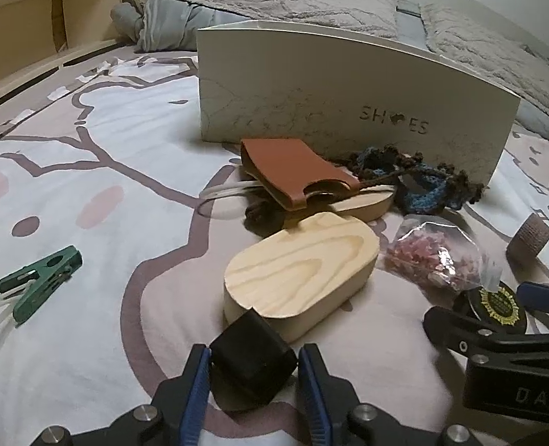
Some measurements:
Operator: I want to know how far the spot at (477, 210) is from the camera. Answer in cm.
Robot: The spot at (477, 210) sits about 24.5 cm away.
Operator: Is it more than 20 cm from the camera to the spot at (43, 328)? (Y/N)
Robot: N
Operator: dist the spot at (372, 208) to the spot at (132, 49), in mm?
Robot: ~902 mm
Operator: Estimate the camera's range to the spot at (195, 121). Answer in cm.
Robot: The camera is 32.7 cm from the spot at (195, 121).
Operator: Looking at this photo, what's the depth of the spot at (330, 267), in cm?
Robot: The depth is 14.0 cm.
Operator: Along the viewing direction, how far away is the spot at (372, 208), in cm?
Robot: The depth is 20.0 cm.
